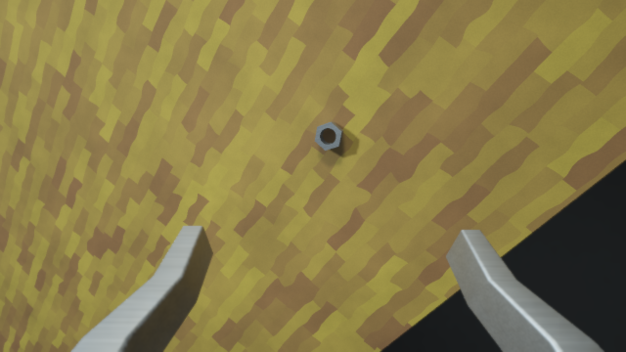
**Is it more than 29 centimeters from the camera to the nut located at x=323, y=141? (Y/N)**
N

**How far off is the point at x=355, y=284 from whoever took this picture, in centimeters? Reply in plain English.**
From the viewpoint of this photo, the point at x=355, y=284 is 23.3 centimeters away.

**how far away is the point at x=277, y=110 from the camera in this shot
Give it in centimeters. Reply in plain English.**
In this image, the depth of the point at x=277, y=110 is roughly 21.6 centimeters.

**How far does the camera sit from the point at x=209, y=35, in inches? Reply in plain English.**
Seen from the camera, the point at x=209, y=35 lies at a depth of 8.5 inches.

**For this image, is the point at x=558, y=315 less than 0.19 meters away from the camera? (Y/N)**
Y

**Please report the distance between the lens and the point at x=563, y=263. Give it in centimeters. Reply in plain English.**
The point at x=563, y=263 sits 80.4 centimeters from the camera.

